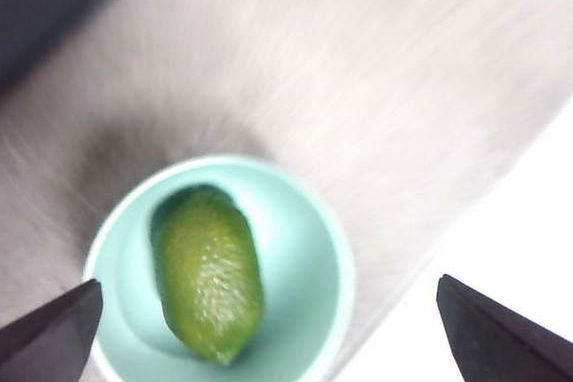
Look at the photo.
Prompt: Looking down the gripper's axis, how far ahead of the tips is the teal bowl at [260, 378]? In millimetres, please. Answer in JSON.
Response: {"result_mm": 70}

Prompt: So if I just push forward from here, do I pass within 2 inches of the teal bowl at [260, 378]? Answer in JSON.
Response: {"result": false}

